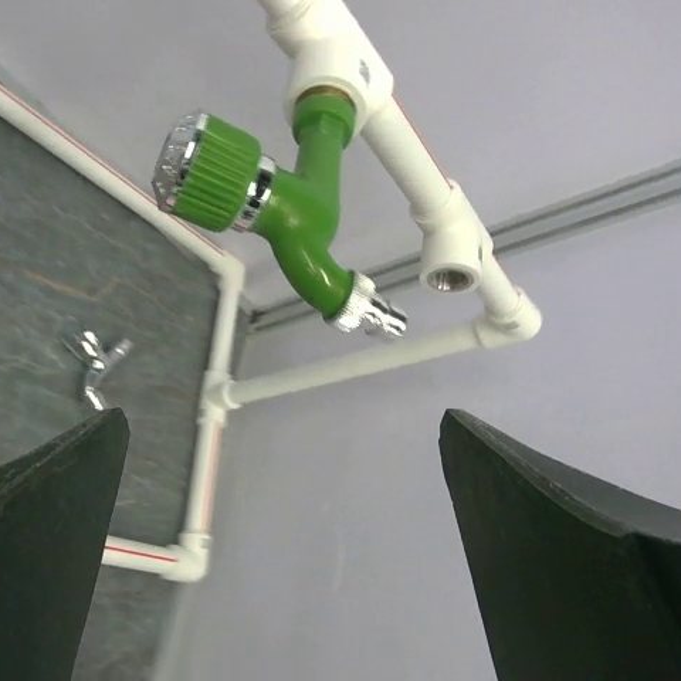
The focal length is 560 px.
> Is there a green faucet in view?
yes
